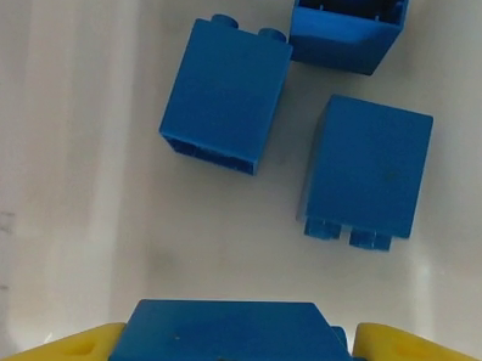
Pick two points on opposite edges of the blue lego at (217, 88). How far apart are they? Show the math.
Actual size ≈ 3.1 cm
Edge pixels: (178, 76), (275, 106)
Size in the image = √((275 − 178)² + (106 − 76)²) = 102 px
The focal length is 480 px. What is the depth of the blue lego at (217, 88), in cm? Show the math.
Depth = focal length × actual size ÷ size in the image = 480 × 3.1 ÷ 102 = 14.6 cm
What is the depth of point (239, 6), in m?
0.181
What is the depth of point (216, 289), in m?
0.173
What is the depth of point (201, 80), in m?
0.145
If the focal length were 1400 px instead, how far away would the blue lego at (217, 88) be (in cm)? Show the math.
Depth = focal length × actual size ÷ size in the image = 1400 × 3.1 ÷ 102 = 42.5 cm
